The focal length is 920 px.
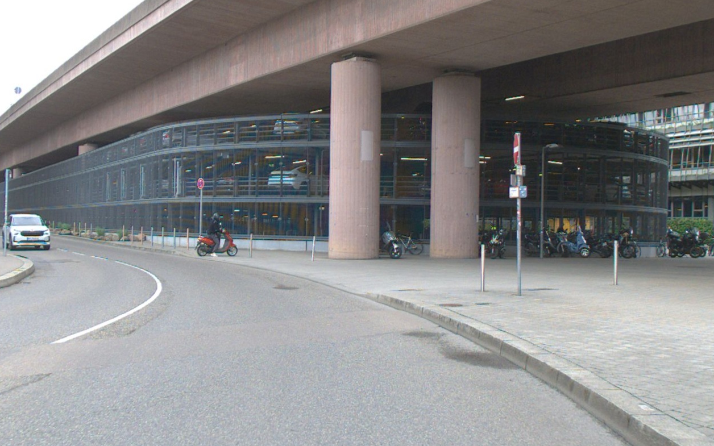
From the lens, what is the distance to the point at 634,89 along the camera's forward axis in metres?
44.0

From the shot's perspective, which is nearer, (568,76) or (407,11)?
(407,11)

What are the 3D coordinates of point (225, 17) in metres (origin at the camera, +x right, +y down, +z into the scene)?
(-5.96, -8.89, 41.35)

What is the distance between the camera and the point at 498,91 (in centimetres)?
5144

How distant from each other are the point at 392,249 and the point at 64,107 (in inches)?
1821

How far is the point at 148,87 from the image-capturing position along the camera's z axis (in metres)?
59.2

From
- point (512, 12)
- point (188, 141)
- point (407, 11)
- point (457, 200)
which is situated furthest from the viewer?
point (188, 141)

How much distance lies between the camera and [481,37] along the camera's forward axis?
32.4 meters

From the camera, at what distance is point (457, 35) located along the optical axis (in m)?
32.1

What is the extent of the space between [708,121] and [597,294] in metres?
68.7

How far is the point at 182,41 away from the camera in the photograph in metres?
46.6

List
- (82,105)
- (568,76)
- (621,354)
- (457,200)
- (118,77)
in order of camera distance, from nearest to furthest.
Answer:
1. (621,354)
2. (457,200)
3. (568,76)
4. (118,77)
5. (82,105)

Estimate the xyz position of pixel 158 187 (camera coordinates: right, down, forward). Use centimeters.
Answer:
(-1129, -191, 5159)

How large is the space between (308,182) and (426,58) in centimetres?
1049

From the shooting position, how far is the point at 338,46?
35858mm

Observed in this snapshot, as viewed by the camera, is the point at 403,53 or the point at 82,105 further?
the point at 82,105

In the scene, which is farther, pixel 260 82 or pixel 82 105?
pixel 82 105

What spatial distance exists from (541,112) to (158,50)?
71.0 ft

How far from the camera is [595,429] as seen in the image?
6993 millimetres

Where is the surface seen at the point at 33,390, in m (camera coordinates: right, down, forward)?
(-2.79, 1.38, 7.79)

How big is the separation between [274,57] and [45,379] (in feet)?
111

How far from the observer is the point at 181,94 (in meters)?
52.9

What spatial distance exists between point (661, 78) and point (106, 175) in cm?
3917
